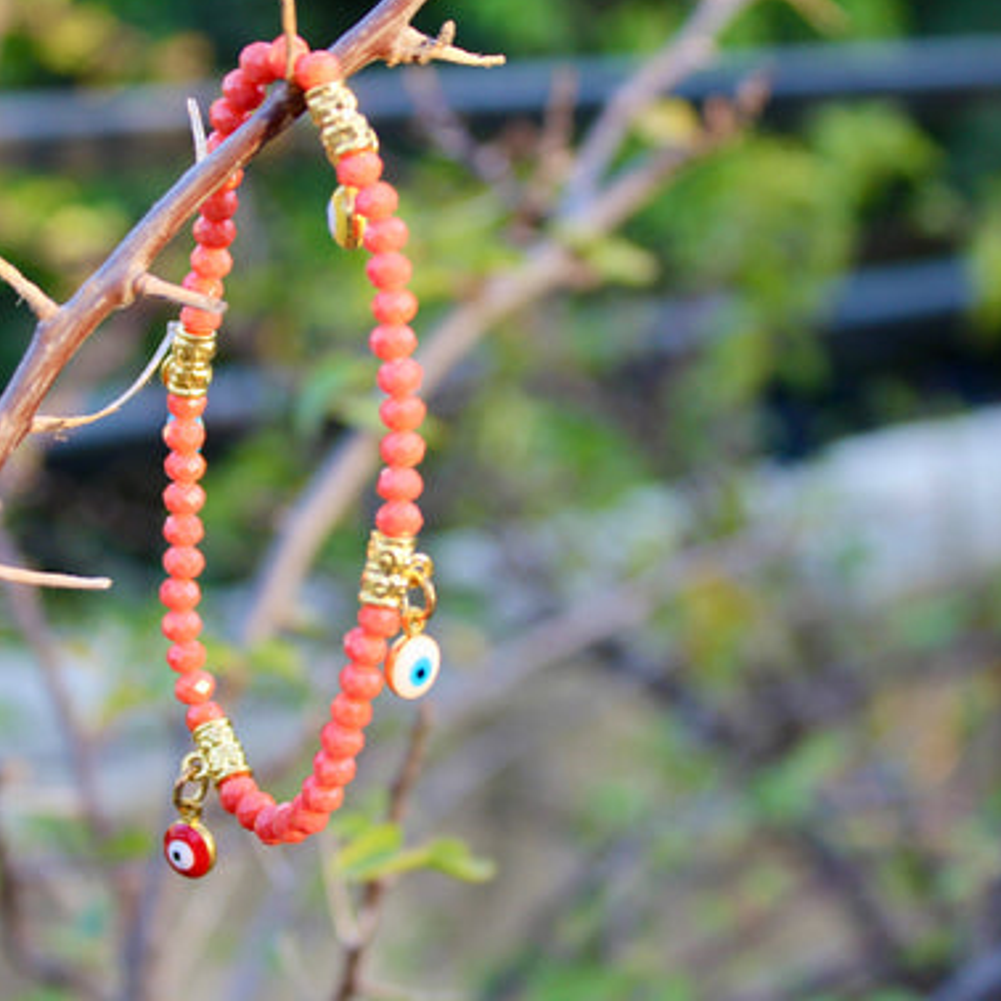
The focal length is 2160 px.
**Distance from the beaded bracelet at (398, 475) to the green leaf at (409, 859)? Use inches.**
2.0

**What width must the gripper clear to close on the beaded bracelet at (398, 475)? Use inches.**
1.0

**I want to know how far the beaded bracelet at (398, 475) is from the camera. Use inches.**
8.8

